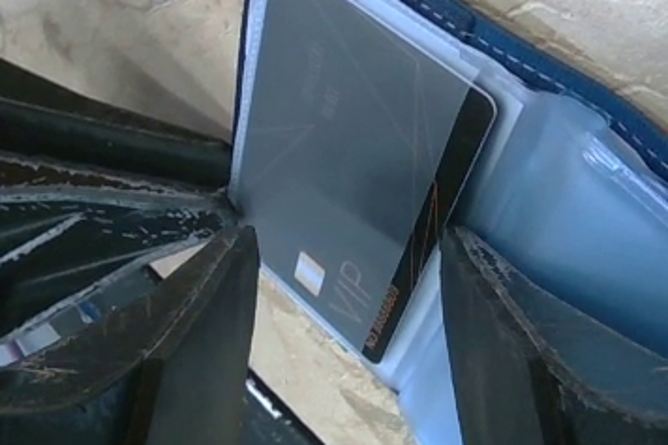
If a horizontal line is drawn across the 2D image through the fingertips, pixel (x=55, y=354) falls below it.
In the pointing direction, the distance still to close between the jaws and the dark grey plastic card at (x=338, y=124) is 21 millimeters.
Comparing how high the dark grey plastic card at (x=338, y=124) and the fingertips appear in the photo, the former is higher.
